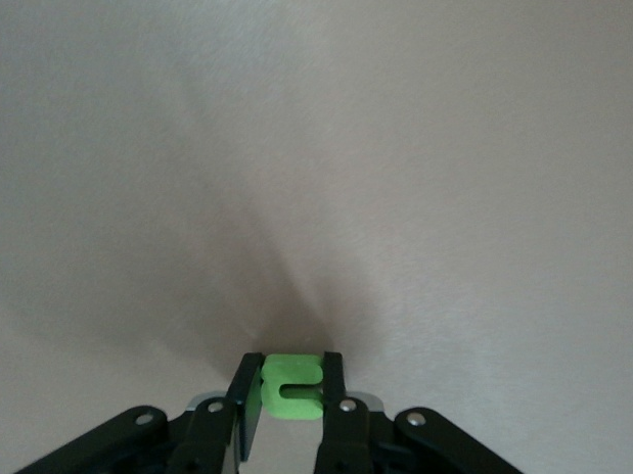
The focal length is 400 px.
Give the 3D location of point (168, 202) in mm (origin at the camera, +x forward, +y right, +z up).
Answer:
(149, -56, 13)

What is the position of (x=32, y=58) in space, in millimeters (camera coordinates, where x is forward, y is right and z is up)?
(141, -102, 64)

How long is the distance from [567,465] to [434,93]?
0.549 feet

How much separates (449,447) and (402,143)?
0.339 ft

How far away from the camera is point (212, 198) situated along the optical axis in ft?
0.491

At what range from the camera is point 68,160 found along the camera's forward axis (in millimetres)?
145

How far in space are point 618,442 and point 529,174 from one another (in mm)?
124

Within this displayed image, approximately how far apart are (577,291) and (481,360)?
48mm

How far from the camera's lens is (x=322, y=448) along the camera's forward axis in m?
0.091

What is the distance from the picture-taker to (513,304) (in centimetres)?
16.0

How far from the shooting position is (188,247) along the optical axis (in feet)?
0.495

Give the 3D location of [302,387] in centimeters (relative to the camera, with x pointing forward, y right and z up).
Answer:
(15.1, -0.5, -5.8)

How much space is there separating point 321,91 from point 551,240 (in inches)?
4.28

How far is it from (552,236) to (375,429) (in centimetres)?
10.6

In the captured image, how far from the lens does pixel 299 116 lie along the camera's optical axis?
0.148 metres

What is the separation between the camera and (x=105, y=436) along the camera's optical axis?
101 mm

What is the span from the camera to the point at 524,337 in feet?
0.531

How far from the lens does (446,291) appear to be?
158 mm
